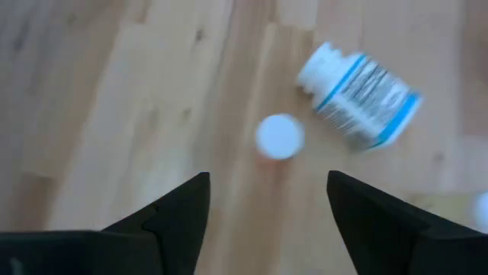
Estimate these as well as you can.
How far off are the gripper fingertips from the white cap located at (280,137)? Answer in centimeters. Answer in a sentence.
Measured from the fingertips, the white cap located at (280,137) is 4.1 centimeters away.

